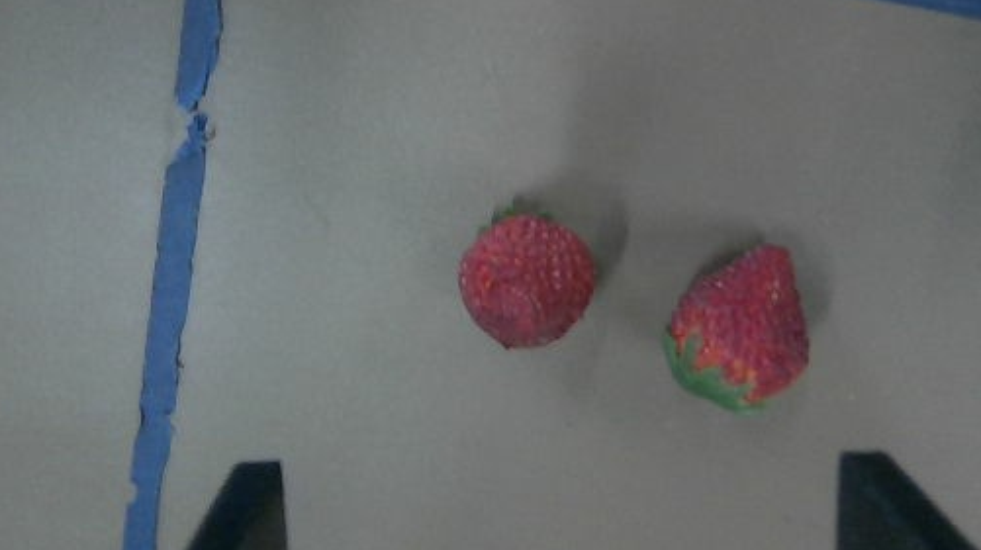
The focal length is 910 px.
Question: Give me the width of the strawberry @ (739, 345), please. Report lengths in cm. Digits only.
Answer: 3

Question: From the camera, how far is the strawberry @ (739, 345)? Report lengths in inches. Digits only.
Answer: 8

